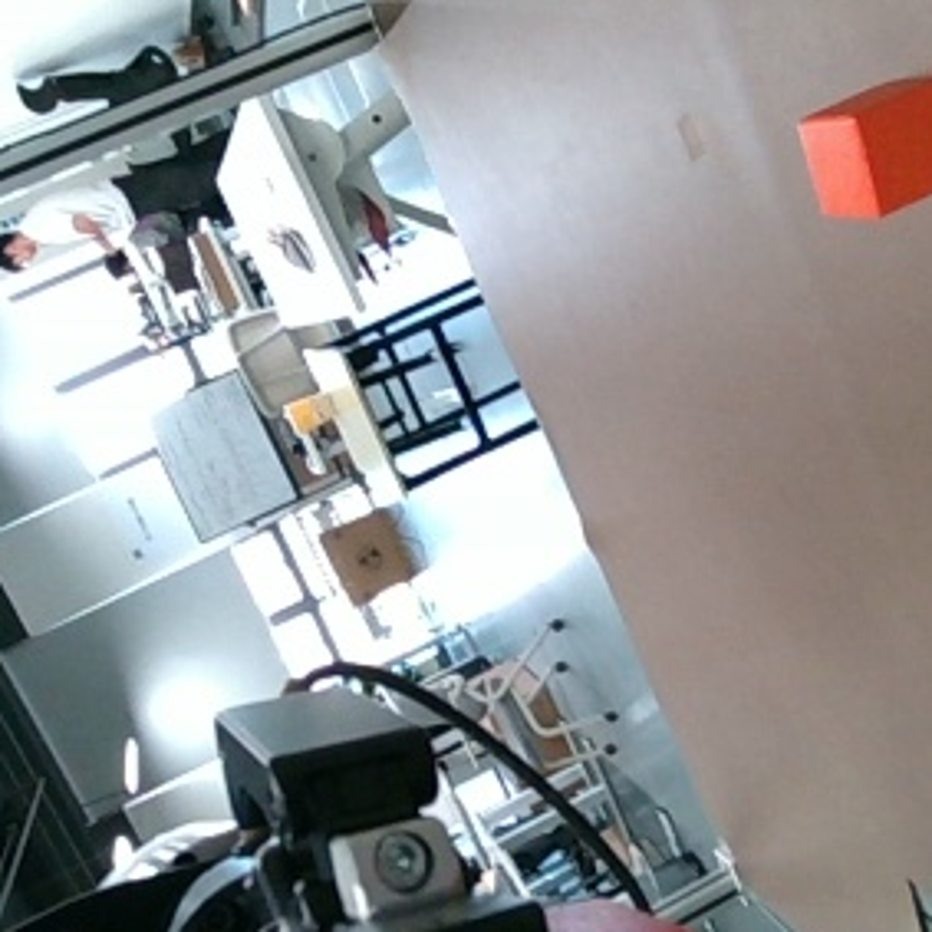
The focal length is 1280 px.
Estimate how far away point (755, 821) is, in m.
1.48
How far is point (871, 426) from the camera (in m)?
0.80
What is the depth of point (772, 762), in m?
1.32
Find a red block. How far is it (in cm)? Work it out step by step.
Pixel: (880, 149)
Edges: (866, 93), (900, 207)
Span in pixels = sqrt((900 - 866)^2 + (207 - 93)^2) = 119 px
True span: about 5.4 cm
Depth = focal length * true span / span in pixels = 1280 * 5.4 / 119 = 58.1 cm
